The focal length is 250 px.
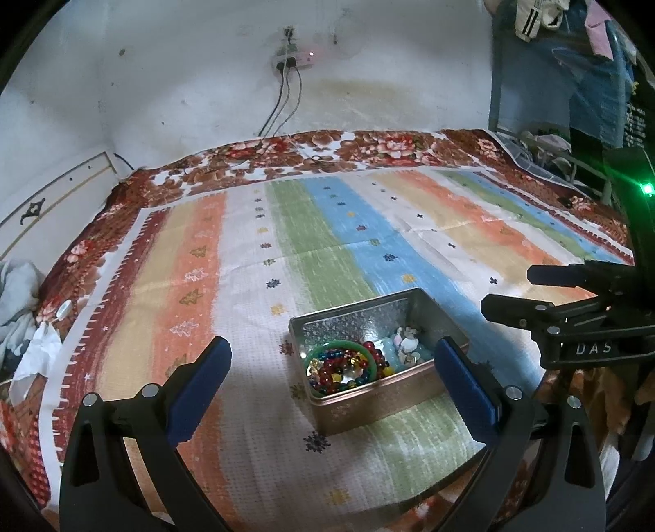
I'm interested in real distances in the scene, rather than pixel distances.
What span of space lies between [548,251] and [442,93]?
1.110 m

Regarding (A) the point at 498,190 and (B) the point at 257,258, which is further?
(A) the point at 498,190

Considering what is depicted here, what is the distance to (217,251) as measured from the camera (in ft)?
1.445

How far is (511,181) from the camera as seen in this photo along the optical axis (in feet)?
2.790

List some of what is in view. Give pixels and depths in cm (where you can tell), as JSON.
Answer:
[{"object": "green bangle", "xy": [369, 357]}, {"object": "open metal tin", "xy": [414, 392], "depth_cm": 18.8}]

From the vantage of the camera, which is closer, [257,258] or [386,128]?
[257,258]

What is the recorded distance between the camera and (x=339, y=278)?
37.3 cm

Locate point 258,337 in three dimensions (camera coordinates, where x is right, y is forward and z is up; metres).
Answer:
(-0.086, 0.281, -0.080)

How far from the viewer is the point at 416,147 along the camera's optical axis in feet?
3.229

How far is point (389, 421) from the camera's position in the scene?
0.643ft

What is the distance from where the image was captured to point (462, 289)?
13.22 inches

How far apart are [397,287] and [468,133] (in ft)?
3.992

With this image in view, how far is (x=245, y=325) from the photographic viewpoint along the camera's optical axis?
295mm

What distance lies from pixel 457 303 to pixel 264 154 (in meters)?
0.944

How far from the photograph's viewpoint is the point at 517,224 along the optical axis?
0.517m

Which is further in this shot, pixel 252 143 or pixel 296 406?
pixel 252 143

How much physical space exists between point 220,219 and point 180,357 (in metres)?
0.386

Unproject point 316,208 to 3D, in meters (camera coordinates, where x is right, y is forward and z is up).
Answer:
(-0.036, 0.569, 0.140)
